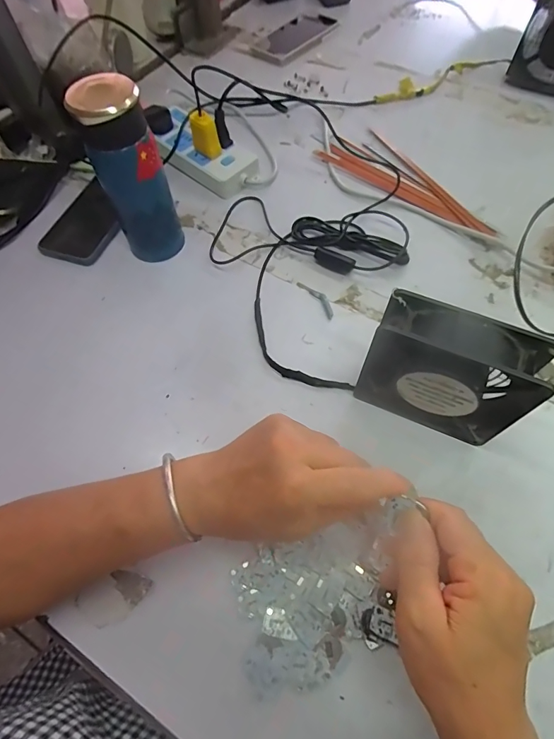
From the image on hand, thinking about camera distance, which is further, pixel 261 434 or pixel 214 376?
pixel 214 376

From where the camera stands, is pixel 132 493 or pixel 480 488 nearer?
pixel 132 493

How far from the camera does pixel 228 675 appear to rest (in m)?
0.277

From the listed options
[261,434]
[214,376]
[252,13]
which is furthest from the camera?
[252,13]

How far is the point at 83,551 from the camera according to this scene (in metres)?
0.261

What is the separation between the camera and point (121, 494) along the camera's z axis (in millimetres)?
264

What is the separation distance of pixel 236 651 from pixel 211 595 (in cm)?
4.0

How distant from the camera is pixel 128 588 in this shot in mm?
306

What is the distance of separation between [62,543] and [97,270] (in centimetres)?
30.6

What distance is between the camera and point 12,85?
1.718 feet

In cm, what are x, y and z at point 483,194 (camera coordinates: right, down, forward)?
(27.0, -22.9, 52.4)

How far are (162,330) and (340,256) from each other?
0.688 ft

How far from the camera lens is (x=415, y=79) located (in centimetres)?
61.6

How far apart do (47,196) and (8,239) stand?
0.078 m

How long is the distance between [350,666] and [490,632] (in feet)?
0.416

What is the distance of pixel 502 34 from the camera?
30.85 inches

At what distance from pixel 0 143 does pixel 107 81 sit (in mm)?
346

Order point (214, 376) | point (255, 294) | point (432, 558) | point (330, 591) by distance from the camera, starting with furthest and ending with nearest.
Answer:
point (255, 294) → point (214, 376) → point (330, 591) → point (432, 558)

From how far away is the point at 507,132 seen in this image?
57.1 centimetres

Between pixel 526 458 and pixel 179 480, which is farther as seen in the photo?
pixel 526 458

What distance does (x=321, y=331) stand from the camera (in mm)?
415

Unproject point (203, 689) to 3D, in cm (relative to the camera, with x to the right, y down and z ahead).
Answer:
(-5.0, 22.0, 27.5)

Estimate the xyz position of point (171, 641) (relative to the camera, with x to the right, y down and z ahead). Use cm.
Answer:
(-7.6, 19.7, 28.9)
